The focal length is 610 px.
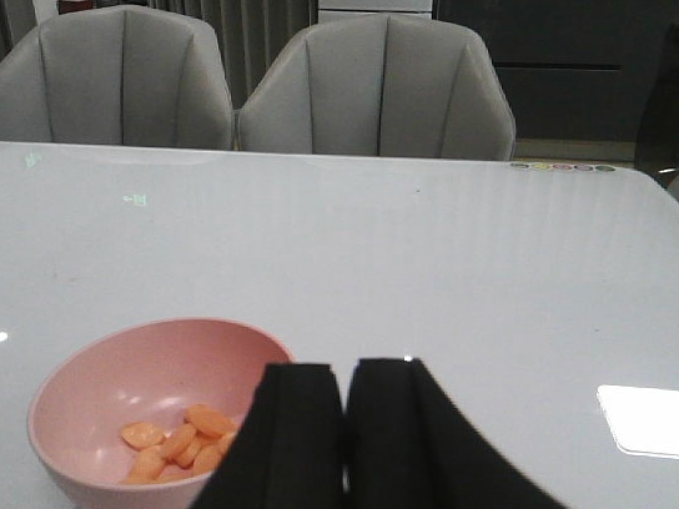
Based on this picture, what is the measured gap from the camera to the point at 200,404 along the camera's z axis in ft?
1.238

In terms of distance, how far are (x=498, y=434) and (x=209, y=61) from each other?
92.7 centimetres

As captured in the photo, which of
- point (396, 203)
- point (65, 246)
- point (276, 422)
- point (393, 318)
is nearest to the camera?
point (276, 422)

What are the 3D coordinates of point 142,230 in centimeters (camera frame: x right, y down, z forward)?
(-20.6, -2.6, 64.2)

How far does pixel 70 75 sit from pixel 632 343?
1.080 m

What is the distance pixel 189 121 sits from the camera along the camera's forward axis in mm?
1121

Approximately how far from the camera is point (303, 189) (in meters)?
0.759

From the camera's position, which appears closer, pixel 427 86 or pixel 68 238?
pixel 68 238

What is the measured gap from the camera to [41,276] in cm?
54.7

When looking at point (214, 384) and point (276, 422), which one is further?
point (214, 384)

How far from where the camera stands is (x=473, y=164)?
33.48 inches

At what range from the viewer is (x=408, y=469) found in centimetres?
8.7

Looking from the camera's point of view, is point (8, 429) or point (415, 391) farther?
point (8, 429)

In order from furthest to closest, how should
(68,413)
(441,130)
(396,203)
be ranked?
(441,130) > (396,203) > (68,413)

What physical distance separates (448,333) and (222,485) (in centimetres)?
41.1

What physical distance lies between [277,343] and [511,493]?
0.293 meters

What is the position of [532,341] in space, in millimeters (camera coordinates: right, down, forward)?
(145, 65, 470)

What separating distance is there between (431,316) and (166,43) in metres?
0.879

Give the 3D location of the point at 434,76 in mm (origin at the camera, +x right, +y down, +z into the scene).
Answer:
(170, -318, 1096)

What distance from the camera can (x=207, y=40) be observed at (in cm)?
114.0

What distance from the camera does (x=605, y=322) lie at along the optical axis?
1.625ft

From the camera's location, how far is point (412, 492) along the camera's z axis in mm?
83

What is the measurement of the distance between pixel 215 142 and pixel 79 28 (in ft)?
1.188
